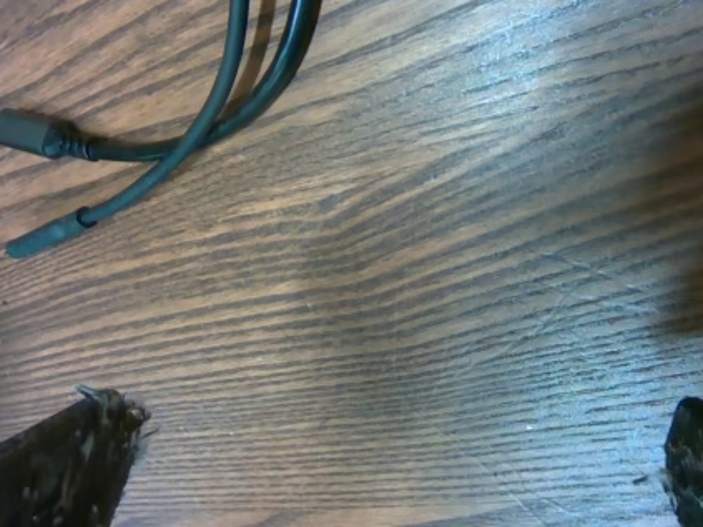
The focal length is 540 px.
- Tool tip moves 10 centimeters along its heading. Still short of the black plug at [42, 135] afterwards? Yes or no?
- no
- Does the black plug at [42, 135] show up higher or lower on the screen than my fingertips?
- higher
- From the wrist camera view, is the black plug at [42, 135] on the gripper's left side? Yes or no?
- yes
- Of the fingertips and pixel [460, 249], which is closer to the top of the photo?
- pixel [460, 249]
